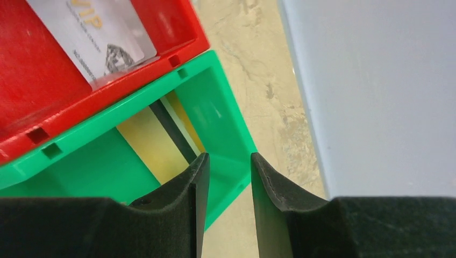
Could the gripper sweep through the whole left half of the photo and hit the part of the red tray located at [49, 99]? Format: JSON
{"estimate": "yes"}
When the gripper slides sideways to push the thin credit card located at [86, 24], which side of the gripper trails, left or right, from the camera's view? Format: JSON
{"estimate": "right"}
